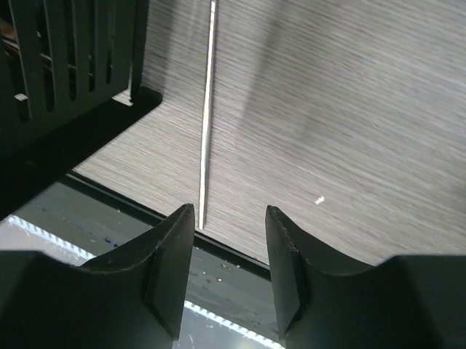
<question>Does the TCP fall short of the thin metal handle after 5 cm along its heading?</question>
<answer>Yes</answer>
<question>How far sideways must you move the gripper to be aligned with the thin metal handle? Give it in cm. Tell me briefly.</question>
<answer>Roughly 1 cm left.</answer>
